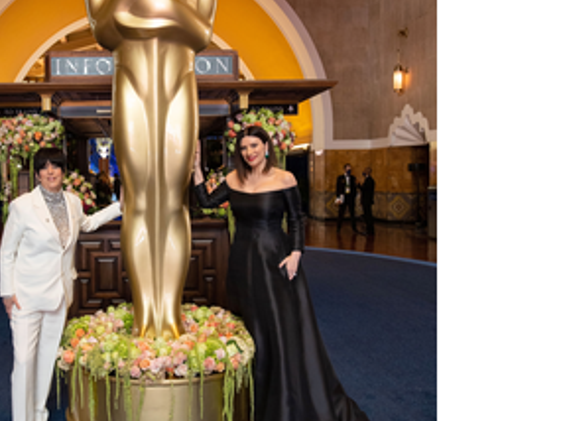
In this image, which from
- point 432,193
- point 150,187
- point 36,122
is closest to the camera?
point 150,187

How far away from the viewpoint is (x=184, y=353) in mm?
2775

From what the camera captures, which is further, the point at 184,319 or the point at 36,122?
the point at 36,122

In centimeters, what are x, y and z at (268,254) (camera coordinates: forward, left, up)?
(301, 6, -21)

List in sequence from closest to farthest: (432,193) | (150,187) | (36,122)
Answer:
1. (150,187)
2. (36,122)
3. (432,193)

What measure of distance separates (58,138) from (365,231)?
725cm

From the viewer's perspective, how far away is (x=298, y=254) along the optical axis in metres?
2.99

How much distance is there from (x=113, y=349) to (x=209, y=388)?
1.56 feet

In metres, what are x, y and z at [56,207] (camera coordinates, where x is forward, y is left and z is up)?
(2.70, 1.03, 0.01)

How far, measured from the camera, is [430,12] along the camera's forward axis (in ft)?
32.1

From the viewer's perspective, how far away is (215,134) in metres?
7.60

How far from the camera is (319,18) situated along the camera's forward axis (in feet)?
38.4

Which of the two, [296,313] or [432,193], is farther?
[432,193]

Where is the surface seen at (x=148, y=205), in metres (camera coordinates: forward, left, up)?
(2.73, 0.60, 0.02)

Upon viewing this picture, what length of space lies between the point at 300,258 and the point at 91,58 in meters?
3.62

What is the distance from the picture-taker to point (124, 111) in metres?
2.61

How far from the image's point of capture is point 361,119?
11944 millimetres

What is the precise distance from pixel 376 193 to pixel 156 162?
9583 mm

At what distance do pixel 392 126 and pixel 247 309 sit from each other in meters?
8.74

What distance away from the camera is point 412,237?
1074cm

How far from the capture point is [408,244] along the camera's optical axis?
9836 millimetres

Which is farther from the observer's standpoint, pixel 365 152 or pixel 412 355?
pixel 365 152

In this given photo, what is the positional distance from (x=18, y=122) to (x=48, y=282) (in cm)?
218
